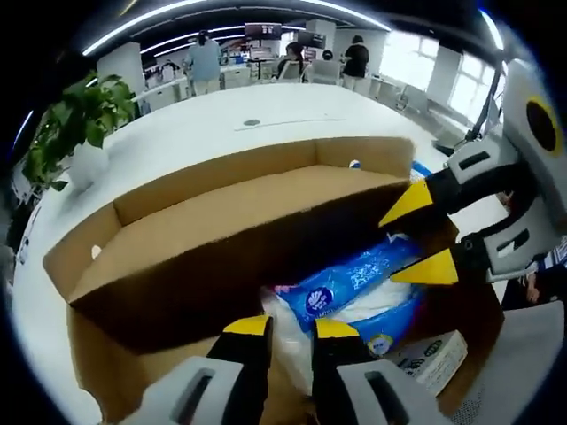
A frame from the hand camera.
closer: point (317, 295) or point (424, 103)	point (317, 295)
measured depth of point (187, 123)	39.9 cm
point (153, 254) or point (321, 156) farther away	point (321, 156)
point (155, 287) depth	8.4 cm
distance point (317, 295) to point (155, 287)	10.0 cm
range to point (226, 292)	11.8 cm
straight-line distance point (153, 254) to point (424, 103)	310.7 cm
